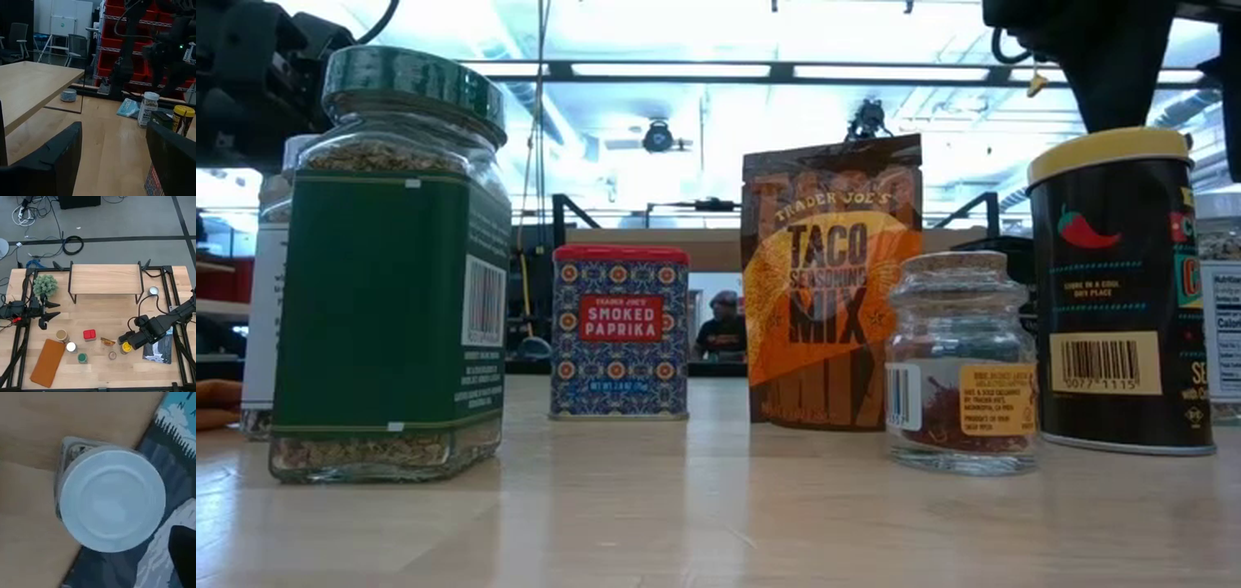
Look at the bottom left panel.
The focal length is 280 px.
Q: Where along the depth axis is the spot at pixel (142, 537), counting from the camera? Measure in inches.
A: 5.0 inches
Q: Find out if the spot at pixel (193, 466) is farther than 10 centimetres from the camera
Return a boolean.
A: true
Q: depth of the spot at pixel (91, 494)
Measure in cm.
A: 11.7 centimetres
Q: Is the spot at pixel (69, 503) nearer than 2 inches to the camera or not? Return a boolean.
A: false
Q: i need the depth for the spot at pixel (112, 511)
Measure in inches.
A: 4.7 inches
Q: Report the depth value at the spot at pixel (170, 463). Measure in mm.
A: 237 millimetres
